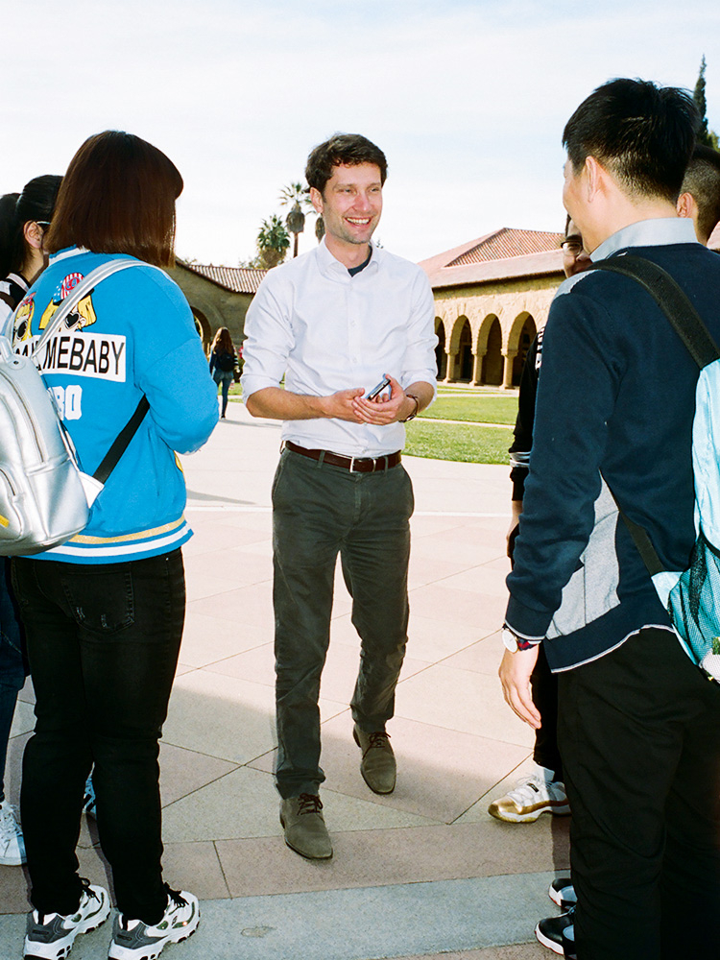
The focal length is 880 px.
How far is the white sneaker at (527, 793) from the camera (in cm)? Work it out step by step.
Edge pixels: (488, 807), (570, 807)
Physical span parallel to the image plane ≈ 32.2 cm
Span in pixels = 570 - 488 = 82 px
Depth = focal length × physical span / span in pixels = 880 × 32.2 / 82 = 345.6 cm
